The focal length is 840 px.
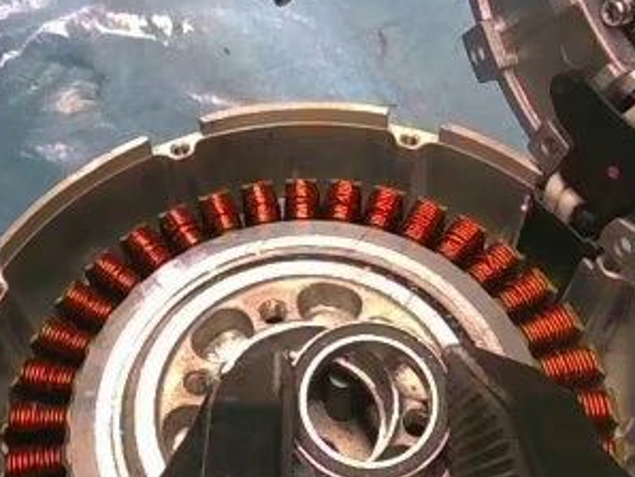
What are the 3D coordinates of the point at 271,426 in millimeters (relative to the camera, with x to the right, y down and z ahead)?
(-4, 18, 77)

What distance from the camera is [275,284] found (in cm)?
11.5

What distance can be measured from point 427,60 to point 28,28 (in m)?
0.09

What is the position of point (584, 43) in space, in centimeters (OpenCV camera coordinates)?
(3.4, -2.5, 10.9)

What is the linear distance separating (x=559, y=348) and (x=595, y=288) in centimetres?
1.1

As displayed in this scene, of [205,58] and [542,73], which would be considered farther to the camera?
[205,58]

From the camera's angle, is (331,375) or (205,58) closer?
(331,375)

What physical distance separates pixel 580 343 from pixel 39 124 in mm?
114

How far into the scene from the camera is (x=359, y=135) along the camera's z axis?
0.13 m

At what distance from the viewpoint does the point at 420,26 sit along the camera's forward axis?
18.6 cm

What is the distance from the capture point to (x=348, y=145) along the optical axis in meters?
0.13

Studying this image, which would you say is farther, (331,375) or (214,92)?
(214,92)

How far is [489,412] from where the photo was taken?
8.4cm

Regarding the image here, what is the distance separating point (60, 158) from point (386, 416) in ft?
0.32

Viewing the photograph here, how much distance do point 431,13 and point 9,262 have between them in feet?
0.38

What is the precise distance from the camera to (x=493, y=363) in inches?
3.63

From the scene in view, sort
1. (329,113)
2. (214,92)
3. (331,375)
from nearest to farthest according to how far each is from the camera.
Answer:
(331,375) → (329,113) → (214,92)

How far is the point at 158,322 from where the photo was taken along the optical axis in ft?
0.36

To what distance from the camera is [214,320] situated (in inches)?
4.44

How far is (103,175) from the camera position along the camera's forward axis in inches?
4.65

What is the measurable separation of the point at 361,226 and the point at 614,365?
0.04 metres

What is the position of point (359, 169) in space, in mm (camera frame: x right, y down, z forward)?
(6, -10, 129)

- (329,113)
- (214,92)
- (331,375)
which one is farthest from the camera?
(214,92)
